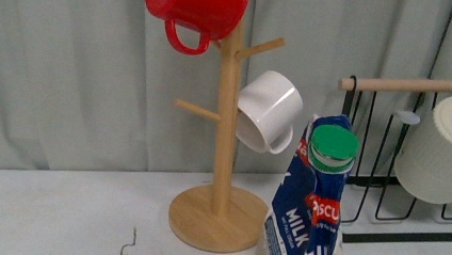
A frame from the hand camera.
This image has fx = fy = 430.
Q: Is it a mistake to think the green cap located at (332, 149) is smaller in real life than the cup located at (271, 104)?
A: no
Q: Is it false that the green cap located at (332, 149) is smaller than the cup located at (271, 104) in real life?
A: no
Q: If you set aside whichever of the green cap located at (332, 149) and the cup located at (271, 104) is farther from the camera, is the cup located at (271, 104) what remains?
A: no
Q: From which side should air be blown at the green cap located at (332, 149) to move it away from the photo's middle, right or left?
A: left
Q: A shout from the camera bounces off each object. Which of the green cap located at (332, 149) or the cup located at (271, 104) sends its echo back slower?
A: the cup
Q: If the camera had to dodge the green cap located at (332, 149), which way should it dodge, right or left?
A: left
